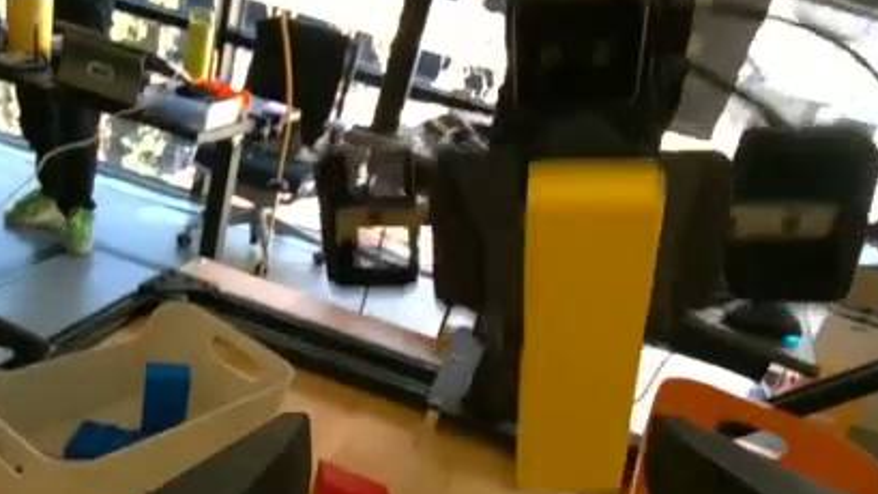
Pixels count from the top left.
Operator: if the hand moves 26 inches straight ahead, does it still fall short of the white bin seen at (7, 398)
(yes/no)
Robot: no
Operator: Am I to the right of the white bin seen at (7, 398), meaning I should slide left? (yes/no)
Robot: yes
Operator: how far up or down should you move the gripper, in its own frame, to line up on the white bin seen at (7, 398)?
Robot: 5.6 inches down
